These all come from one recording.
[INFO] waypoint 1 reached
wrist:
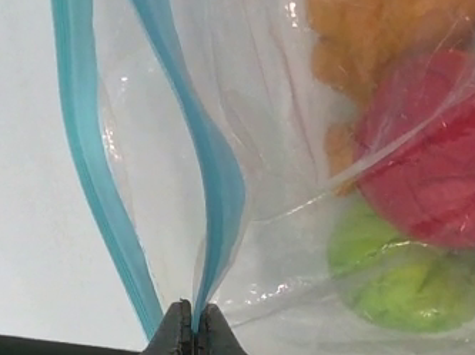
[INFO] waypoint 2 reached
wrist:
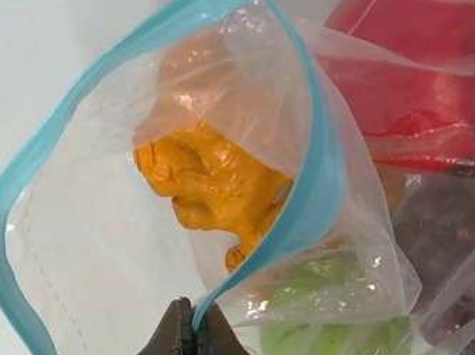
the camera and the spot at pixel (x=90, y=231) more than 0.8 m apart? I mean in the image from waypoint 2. No.
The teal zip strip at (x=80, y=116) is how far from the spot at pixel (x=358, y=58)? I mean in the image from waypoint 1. 0.154 m.
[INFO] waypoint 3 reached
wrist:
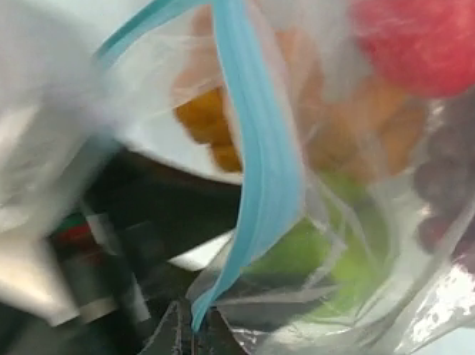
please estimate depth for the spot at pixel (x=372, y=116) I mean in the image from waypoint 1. 0.252 m.
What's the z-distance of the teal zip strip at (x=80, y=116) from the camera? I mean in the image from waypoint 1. 0.313 m.
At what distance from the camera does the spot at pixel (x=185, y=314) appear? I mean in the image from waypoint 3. 0.127 m.
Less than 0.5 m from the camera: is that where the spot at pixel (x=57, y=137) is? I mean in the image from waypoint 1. Yes.
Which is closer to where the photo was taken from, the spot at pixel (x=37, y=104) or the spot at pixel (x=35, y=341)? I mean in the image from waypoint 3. The spot at pixel (x=37, y=104).
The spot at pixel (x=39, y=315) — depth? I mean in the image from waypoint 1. 0.377 m.
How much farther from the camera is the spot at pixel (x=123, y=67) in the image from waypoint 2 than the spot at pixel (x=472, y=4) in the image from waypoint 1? 0.061 m.
